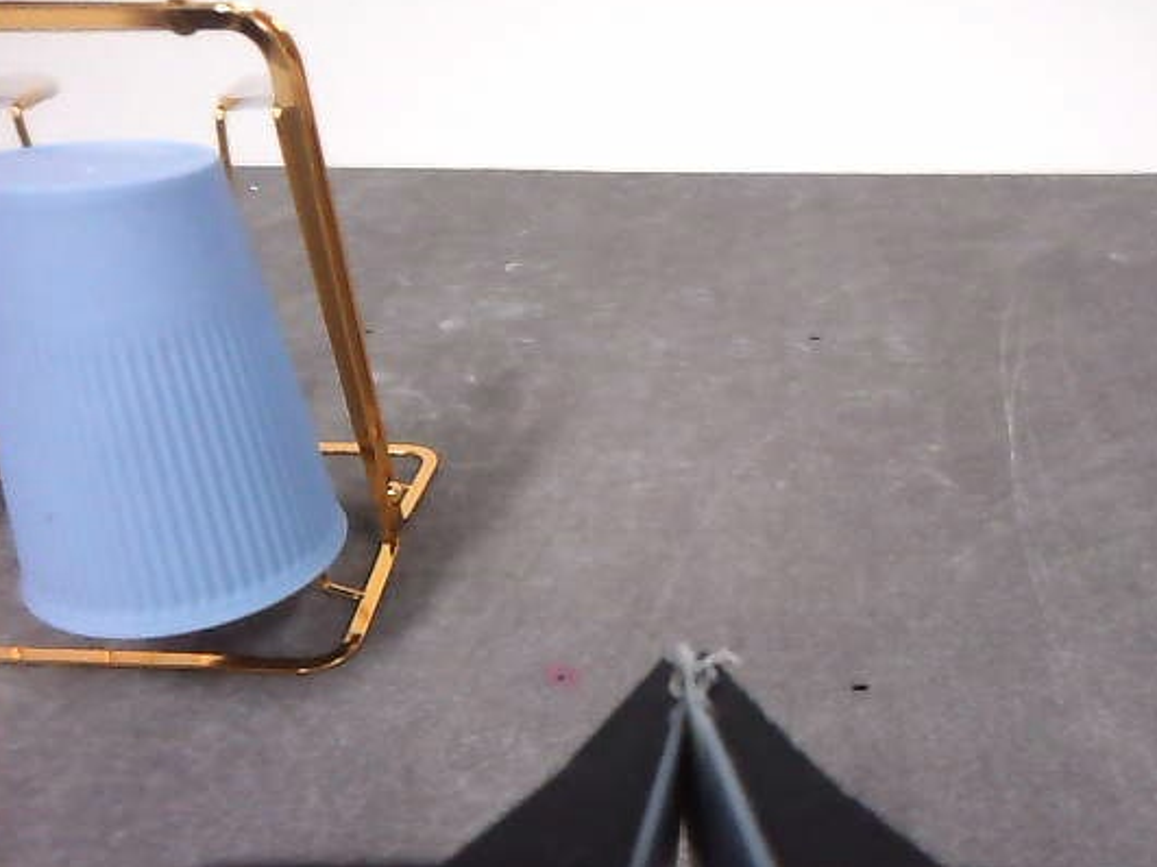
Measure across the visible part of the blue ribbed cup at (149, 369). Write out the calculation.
True size ≈ 12.0 cm
Edge pixels: (107, 142), (197, 628)
Size in the image = √((197 − 107)² + (628 − 142)²) = 494 px
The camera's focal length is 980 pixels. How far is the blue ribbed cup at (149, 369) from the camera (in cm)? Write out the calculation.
Depth = focal length × true size / size in the image = 980 × 12.0 / 494 = 23.8 cm
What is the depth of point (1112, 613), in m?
0.318
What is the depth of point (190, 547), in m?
0.245
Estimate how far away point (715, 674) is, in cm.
12.4
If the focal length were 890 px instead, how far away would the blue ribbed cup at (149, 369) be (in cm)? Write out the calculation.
Depth = focal length × true size / size in the image = 890 × 12.0 / 494 = 21.6 cm
